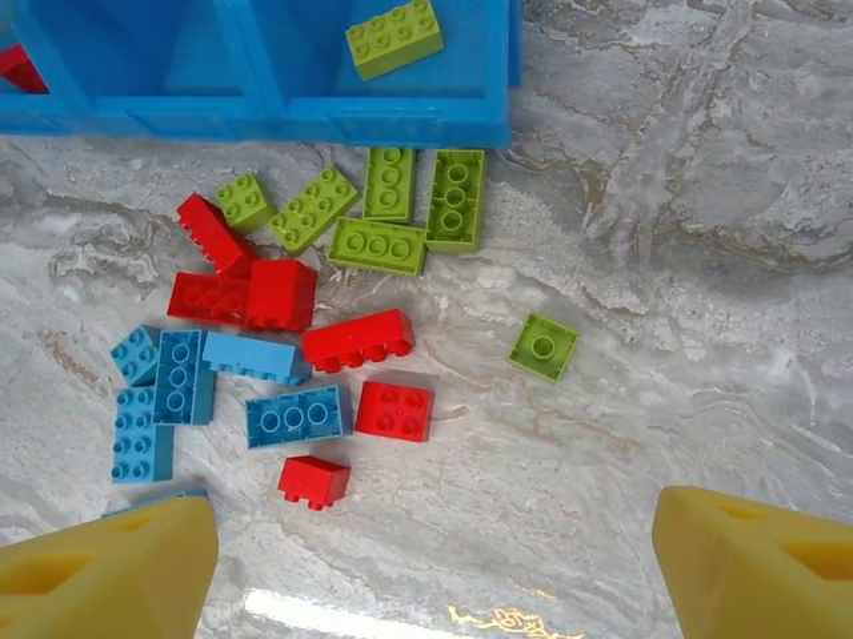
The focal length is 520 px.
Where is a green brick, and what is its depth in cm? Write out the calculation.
Pixel: (393, 35)
Edge pixels: (352, 56), (438, 21)
Apparent span = √((438 − 352)² + (56 − 21)²) = 93 px
Physical span ≈ 6.5 cm
Depth = focal length × physical span / apparent span = 520 × 6.5 / 93 = 36.3 cm
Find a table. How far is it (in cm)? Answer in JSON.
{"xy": [695, 266], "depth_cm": 31.2}
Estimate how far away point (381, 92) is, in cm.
37.9
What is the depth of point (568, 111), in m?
0.349
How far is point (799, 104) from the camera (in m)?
0.318
